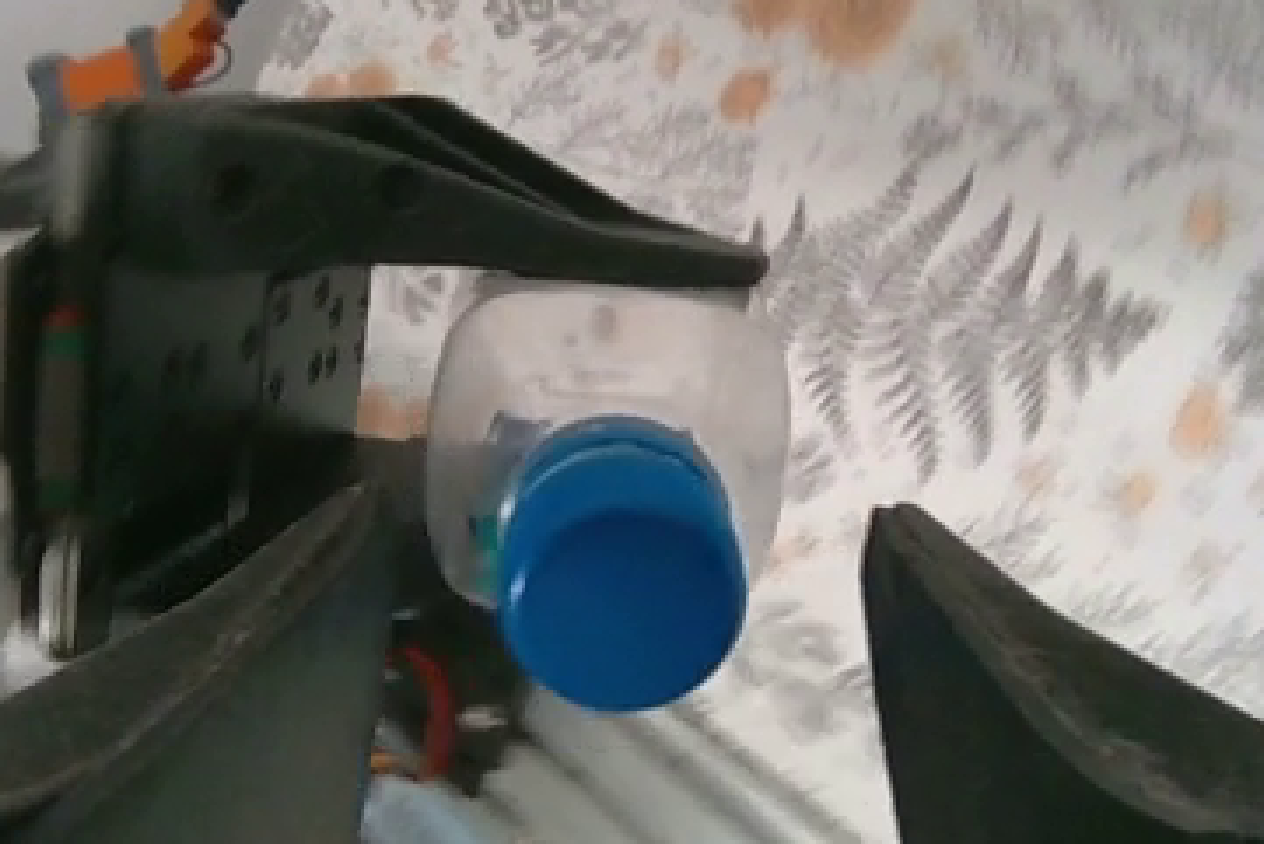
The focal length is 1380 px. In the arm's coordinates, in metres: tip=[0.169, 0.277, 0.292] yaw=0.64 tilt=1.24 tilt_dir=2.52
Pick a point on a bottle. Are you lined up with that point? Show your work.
Bottle: pixel (610, 425)
Where the gripper would land if lowered straight down: (739, 541)
Error right in the image ≈ -0.021 m
Error up in the image ≈ 0.017 m
Image right, in the arm's axes = (cos(yaw), sin(yaw)) = (cos(0.64), sin(0.64)) = (0.802, 0.597)
Image up, in the arm's axes = (-sin(yaw), cos(yaw)) = (-0.597, 0.802)
Move = error right · image right + error up · image up = -0.021 · (0.802, 0.597) + 0.017 · (-0.597, 0.802) = (-0.027, 0.001) m
Target = tip + move = (0.169, 0.277) + (-0.027, 0.001) = (0.142, 0.278) m
Distance to move = √((-0.027)² + 0.001²) = 0.027 m
Lined up (within 0.02 m)? 0.027 ≥ 0.02, so no
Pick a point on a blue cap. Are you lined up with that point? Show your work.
Blue cap: pixel (617, 544)
Where the gripper would land if lowered straight down: (739, 541)
Error right in the image ≈ -0.011 m
Error up in the image ≈ 0.000 m
Image right, in the arm's axes = (cos(yaw), sin(yaw)) = (cos(0.64), sin(0.64)) = (0.802, 0.597)
Image up, in the arm's axes = (-sin(yaw), cos(yaw)) = (-0.597, 0.802)
Move = error right · image right + error up · image up = -0.011 · (0.802, 0.597) + 0.000 · (-0.597, 0.802) = (-0.009, -0.007) m
Target = tip + move = (0.169, 0.277) + (-0.009, -0.007) = (0.160, 0.270) m
Distance to move = √((-0.009)² + (-0.007)²) = 0.011 m
Lined up (within 0.02 m)? 0.011 < 0.02, so yes
